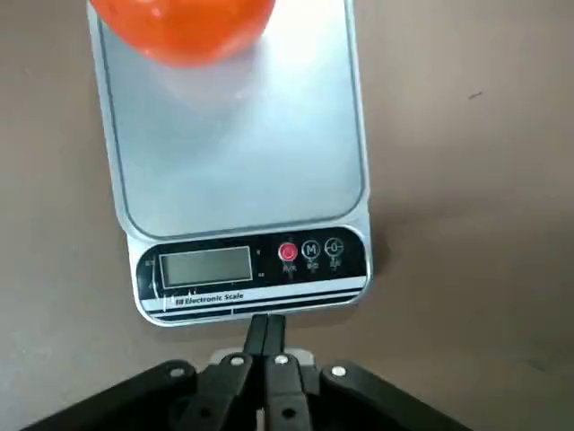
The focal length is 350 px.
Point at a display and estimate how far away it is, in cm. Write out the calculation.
Position in the image: (205, 268)
Opposite edges: (161, 271), (251, 262)
Apparent size = sqrt((251 - 161)^2 + (271 - 262)^2) = 90 px
Physical size ≈ 5.4 cm
Depth = focal length * physical size / apparent size = 350 * 5.4 / 90 = 21.0 cm
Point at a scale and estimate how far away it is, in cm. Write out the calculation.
Position in the image: (235, 180)
Opposite edges: (109, 165), (365, 142)
Apparent size = sqrt((365 - 109)^2 + (165 - 142)^2) = 257 px
Physical size ≈ 14.3 cm
Depth = focal length * physical size / apparent size = 350 * 14.3 / 257 = 19.5 cm
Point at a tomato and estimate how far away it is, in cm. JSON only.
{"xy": [193, 19], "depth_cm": 13.5}
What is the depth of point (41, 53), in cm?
21.8
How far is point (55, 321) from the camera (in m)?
0.23
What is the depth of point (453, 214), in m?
0.25
